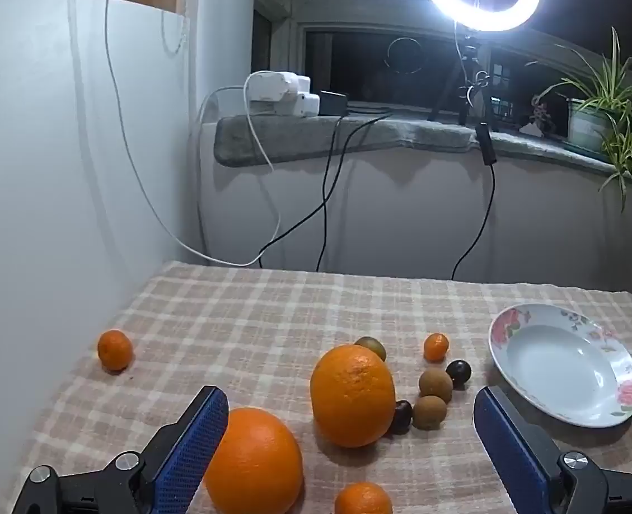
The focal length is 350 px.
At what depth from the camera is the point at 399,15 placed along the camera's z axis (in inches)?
39.44

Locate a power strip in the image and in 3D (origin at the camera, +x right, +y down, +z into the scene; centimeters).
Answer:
(279, 93), at (-6.4, -26.3, 50.9)

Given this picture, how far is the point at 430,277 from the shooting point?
617mm

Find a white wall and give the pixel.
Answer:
(22,175)

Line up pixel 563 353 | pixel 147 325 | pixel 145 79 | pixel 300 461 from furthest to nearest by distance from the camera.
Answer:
pixel 145 79 → pixel 147 325 → pixel 563 353 → pixel 300 461

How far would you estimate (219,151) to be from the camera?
55.0cm

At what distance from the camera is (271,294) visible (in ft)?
1.357

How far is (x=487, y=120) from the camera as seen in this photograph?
0.479m

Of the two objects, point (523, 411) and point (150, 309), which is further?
point (150, 309)

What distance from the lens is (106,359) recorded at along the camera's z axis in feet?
0.933

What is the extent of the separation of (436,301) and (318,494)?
0.906ft

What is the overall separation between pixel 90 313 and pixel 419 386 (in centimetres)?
35.8

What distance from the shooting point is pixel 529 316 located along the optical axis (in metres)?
0.323

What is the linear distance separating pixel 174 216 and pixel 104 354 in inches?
11.54

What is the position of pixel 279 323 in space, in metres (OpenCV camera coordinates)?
(-0.040, 0.070, 0.364)

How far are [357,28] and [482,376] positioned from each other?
1230 mm

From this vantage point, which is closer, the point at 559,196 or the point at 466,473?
the point at 466,473

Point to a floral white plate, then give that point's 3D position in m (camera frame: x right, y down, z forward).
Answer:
(519, 327), at (0.216, 0.071, 0.314)

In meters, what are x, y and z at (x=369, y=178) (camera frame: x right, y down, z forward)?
(0.085, -0.131, 0.554)

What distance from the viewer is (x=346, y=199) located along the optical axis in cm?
57.6
